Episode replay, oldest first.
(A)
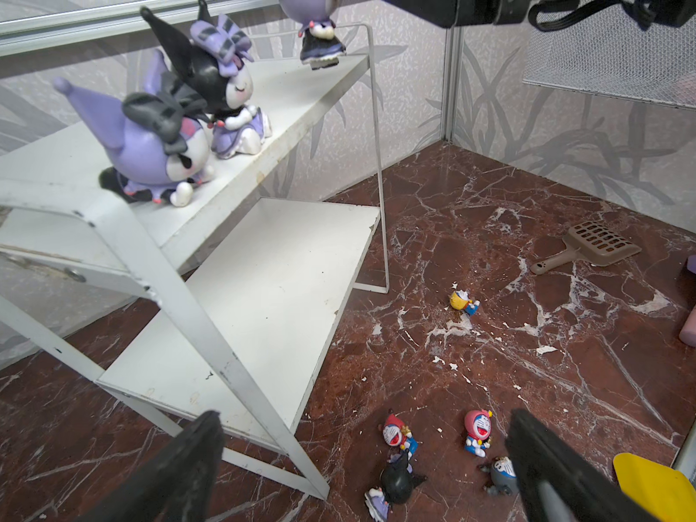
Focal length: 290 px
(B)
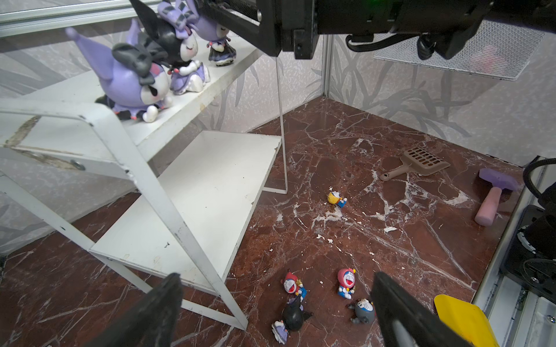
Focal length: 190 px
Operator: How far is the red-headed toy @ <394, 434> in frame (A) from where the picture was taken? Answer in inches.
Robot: 13.3
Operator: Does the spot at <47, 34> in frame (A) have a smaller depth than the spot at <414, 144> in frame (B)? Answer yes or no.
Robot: Yes.
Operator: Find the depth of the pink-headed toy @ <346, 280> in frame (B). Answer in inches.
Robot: 13.3
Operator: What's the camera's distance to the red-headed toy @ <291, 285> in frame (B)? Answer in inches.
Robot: 13.4
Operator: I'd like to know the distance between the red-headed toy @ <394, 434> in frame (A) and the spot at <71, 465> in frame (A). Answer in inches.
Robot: 16.5
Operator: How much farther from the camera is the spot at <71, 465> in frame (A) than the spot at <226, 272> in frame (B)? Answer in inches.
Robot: 6.7
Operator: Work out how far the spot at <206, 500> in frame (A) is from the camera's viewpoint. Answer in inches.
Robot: 3.5
